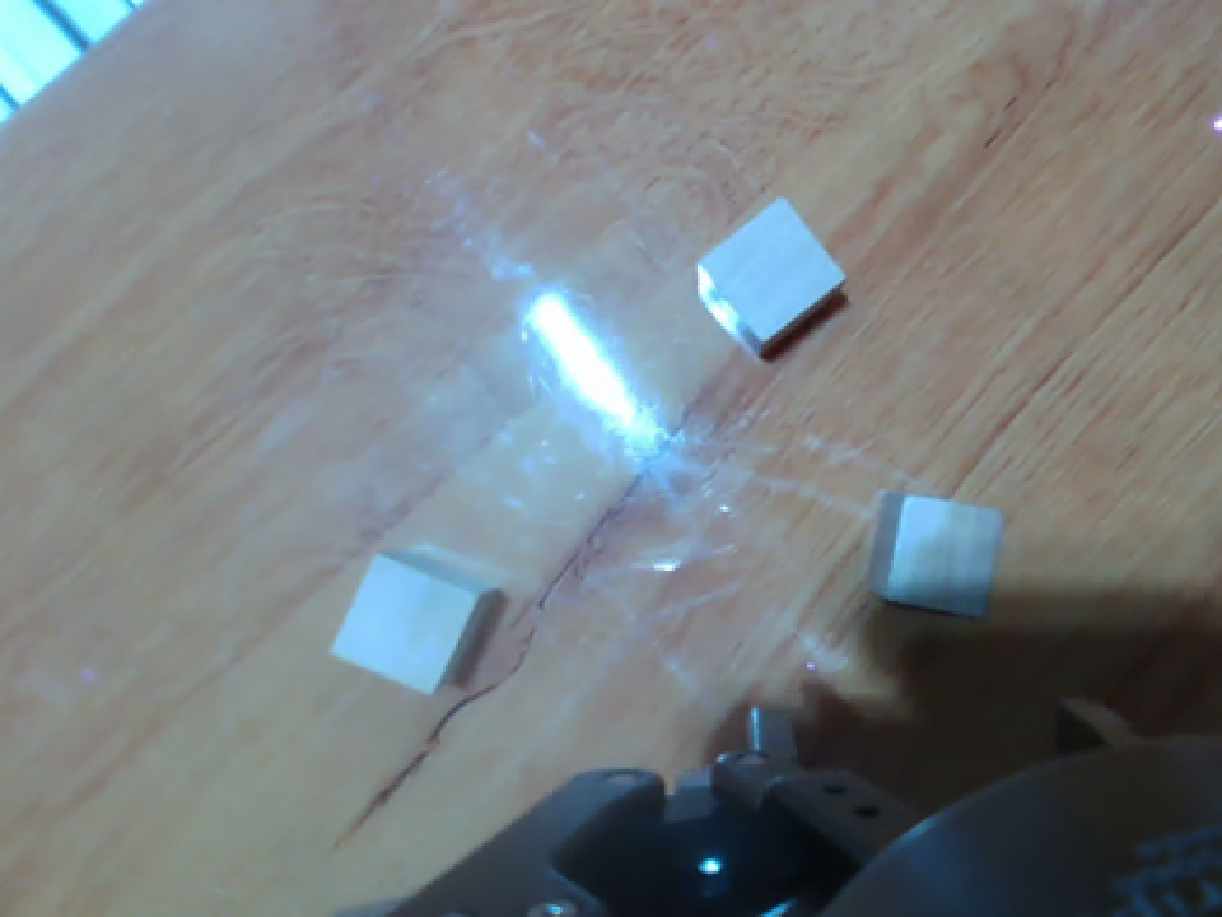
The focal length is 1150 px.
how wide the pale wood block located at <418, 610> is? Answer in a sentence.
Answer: From the image, the width of the pale wood block located at <418, 610> is estimated at 1.3 inches.
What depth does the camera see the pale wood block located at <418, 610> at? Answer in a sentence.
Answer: In this image, the depth of the pale wood block located at <418, 610> is roughly 12.3 inches.
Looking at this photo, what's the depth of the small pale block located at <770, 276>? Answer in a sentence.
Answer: In camera coordinates, the small pale block located at <770, 276> has a depth of 12.4 inches.
